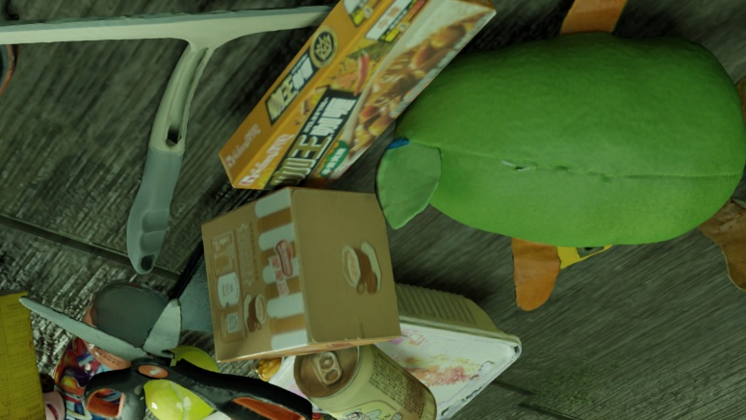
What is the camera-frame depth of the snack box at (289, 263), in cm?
55.4
